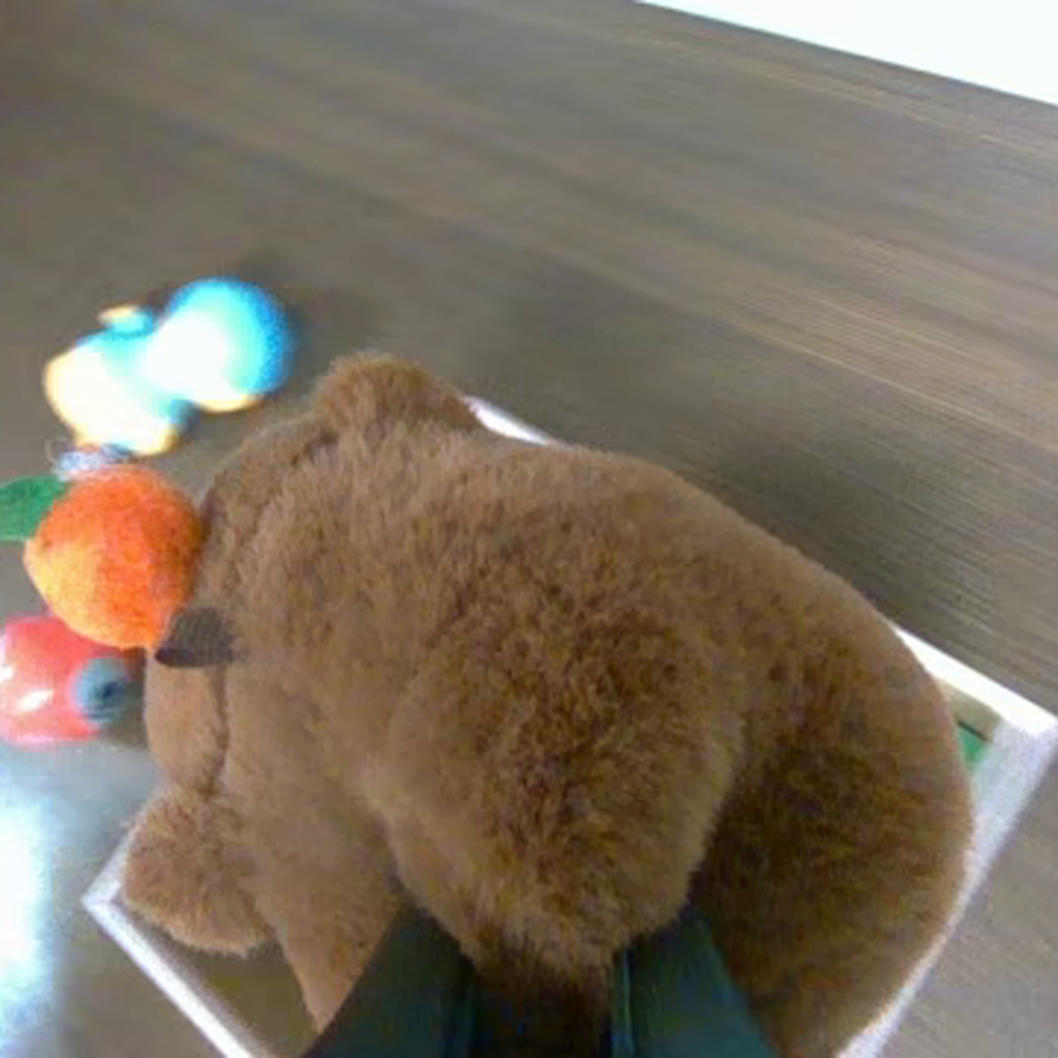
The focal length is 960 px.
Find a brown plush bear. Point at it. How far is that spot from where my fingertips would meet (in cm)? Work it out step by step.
Where the fingertips would meet: at (512, 875), depth ≈ 9.5 cm
Brown plush bear: at (553, 739), depth ≈ 7.7 cm
Ahead = object depth - fingertip depth = 7.7 - 9.5 = -1.8 cm
Right of the fingertips ≈ 0.3 cm
Down from the fingertips ≈ -1.8 cm
Total distance = √(ahead² + right² + down²) = √((-1.8)² + 0.3² + (-1.8)²) = 2.6 cm
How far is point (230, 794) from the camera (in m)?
0.104
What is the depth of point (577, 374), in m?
0.419
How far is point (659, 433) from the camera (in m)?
0.397
